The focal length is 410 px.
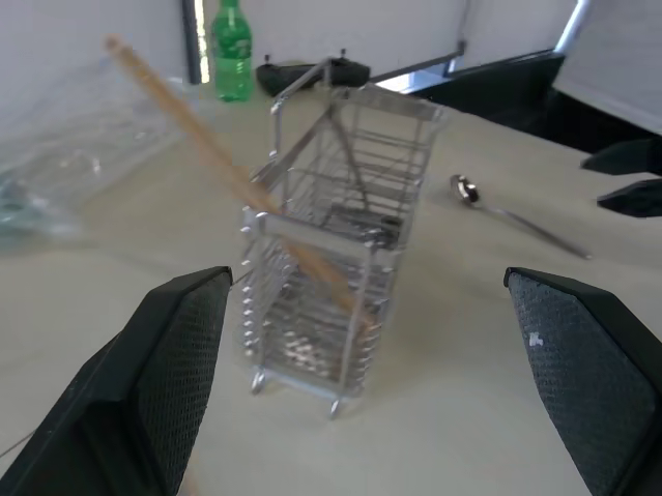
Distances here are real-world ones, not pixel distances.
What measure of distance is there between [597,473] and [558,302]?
30mm

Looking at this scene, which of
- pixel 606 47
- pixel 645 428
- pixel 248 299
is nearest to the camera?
pixel 645 428

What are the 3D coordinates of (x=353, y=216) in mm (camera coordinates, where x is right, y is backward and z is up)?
(22, -399, 30)

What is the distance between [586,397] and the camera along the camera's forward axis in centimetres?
7.1

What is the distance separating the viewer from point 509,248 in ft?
1.412

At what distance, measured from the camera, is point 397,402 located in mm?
282

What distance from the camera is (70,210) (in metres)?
0.375

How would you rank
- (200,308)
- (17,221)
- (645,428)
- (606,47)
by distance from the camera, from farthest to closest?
(606,47) > (17,221) > (200,308) > (645,428)

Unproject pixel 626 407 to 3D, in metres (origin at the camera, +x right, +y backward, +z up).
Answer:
(0.045, -0.062, -0.024)

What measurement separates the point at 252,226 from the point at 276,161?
55 millimetres

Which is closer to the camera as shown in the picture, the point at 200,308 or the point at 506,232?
the point at 200,308

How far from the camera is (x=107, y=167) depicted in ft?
1.430

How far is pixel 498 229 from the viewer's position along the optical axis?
456 millimetres

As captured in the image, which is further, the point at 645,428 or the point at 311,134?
the point at 311,134

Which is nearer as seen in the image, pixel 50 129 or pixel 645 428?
pixel 645 428

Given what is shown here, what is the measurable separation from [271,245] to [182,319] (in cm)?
14.2

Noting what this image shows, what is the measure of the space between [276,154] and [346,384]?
156 millimetres

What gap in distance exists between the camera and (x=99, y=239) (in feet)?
1.247

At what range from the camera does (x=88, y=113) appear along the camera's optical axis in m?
0.515

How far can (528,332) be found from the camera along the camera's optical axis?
0.309ft

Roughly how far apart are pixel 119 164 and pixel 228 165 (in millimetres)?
325

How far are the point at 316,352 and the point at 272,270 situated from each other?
86 mm

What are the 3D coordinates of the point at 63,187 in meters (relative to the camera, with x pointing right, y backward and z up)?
(-0.261, -0.398, 0.059)
